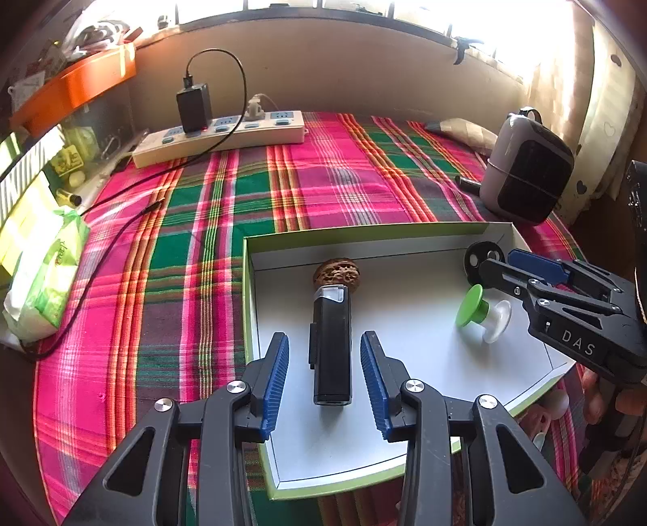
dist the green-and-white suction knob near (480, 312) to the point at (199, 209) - 25.3 centimetres.
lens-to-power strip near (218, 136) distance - 26.5 centimetres.
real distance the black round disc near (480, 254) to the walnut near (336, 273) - 12.4 centimetres.
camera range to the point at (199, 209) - 21.3 centimetres.
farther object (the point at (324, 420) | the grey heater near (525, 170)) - The grey heater near (525, 170).
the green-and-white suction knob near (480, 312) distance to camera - 14.4 centimetres.
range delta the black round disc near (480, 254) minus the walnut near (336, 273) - 2.4 centimetres.
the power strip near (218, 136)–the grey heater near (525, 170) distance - 37.2 centimetres.
